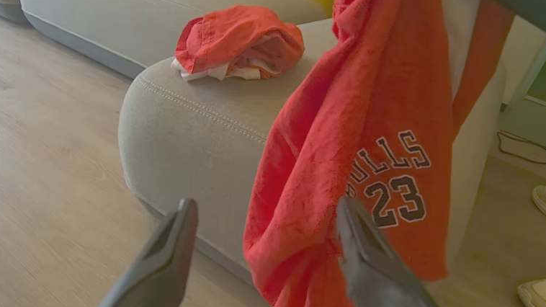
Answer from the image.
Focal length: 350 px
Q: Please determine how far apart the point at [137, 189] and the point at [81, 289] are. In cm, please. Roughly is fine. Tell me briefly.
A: ~20 centimeters
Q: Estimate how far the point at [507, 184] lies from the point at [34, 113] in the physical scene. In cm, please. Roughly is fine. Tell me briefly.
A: approx 151 centimeters
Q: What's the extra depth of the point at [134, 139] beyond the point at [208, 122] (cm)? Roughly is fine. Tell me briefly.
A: by 8 centimeters
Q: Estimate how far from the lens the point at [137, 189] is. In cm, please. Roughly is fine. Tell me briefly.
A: Roughly 66 centimeters from the viewpoint.
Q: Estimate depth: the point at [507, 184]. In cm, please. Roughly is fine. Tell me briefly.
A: 115 centimeters or so.
